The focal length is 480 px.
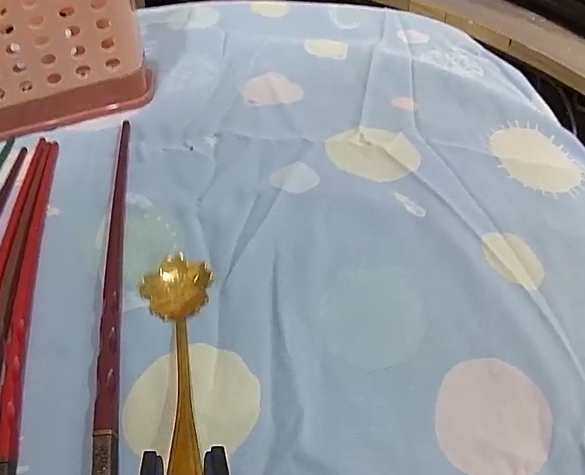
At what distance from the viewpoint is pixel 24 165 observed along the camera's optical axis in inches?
9.98

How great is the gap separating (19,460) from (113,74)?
23.7 centimetres

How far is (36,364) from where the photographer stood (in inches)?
6.12

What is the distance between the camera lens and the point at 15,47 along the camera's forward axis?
24.9 cm

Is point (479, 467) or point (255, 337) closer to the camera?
point (479, 467)

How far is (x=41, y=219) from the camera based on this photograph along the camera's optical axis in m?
0.212

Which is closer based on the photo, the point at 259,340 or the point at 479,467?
the point at 479,467

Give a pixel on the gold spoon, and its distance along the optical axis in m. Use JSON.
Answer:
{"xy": [180, 363], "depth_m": 0.158}

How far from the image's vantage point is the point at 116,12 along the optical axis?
25.6 cm

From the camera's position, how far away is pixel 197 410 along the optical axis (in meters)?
0.146

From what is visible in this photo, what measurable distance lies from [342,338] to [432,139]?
0.498ft

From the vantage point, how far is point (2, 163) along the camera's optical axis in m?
0.253

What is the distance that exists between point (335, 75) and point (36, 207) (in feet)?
0.701

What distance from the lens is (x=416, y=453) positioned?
140mm

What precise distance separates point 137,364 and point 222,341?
32 mm

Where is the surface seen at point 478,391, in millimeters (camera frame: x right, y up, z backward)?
(68, -50, -157)

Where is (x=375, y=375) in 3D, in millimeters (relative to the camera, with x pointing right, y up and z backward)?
(29, -46, -160)

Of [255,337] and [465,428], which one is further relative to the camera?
[255,337]
